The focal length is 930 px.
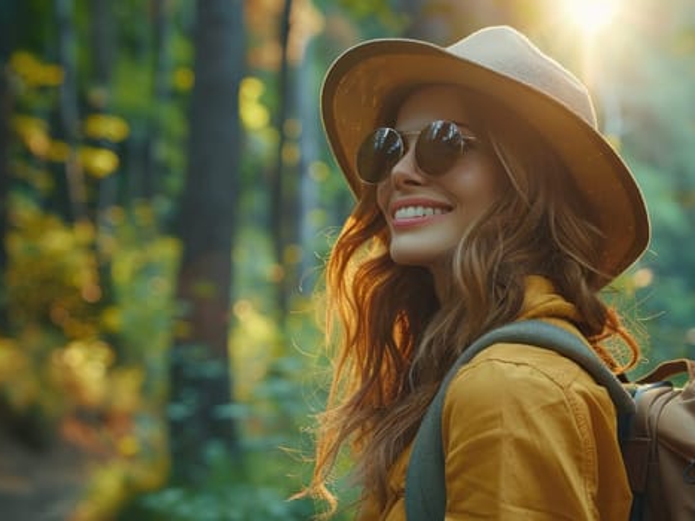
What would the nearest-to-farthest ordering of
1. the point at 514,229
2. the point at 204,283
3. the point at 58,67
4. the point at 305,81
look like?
the point at 514,229
the point at 204,283
the point at 58,67
the point at 305,81

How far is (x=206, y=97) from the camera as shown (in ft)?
27.5

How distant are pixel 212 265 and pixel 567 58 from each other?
3.50 meters

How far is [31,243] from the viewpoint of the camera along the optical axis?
15.6m

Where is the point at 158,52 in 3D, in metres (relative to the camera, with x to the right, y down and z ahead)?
(-4.30, -4.73, 21.46)

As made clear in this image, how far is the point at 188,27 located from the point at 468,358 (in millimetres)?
22880

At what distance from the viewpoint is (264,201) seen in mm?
38672

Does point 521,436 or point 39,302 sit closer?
point 521,436

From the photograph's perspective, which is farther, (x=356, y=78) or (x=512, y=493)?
(x=356, y=78)

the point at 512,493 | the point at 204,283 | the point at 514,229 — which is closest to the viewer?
the point at 512,493

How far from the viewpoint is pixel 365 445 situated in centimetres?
238

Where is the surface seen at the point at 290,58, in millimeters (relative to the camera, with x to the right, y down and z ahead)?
(-1135, -4057, 18828)

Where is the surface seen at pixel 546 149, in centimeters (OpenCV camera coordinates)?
(49, -27, 229)

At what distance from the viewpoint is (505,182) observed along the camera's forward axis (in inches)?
90.2

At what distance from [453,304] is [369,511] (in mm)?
552

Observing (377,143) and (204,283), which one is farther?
(204,283)

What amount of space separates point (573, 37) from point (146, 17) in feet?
70.1

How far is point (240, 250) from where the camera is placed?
31.3 meters

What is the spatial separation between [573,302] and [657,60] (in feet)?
116

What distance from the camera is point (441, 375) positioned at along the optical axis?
7.35 ft

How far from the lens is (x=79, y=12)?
23.9m

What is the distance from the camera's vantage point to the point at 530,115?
2.23m

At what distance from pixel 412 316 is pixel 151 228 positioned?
21511mm
